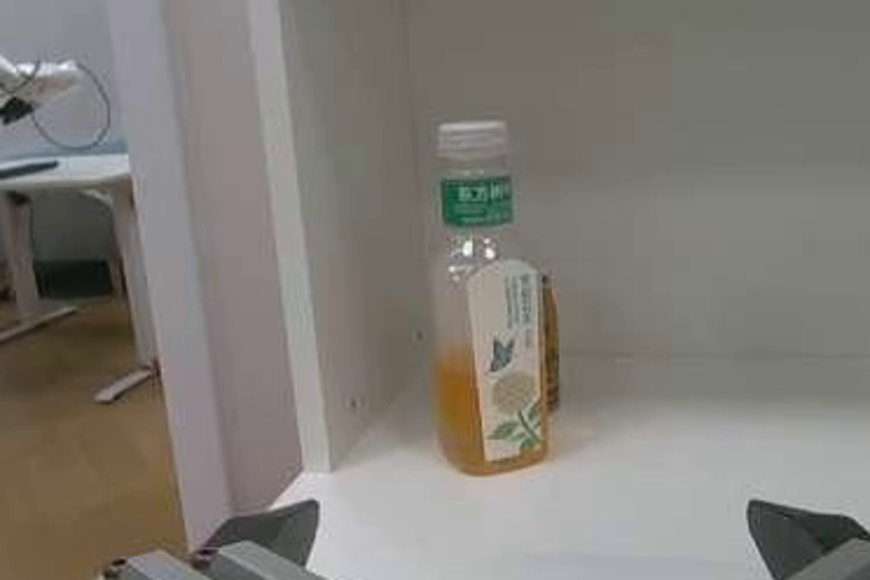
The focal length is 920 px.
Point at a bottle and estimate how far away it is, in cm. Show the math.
Position in the image: (487, 288)
Opposite edges: (479, 121), (495, 474)
Size in pixels = sqrt((495 - 479)**2 + (474 - 121)**2) = 353 px
Physical size ~ 20.4 cm
Distance = focal length * physical size / size in pixels = 920 * 20.4 / 353 = 53.2 cm
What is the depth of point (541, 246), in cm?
74.1
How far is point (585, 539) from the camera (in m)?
0.47
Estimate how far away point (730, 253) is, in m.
0.71
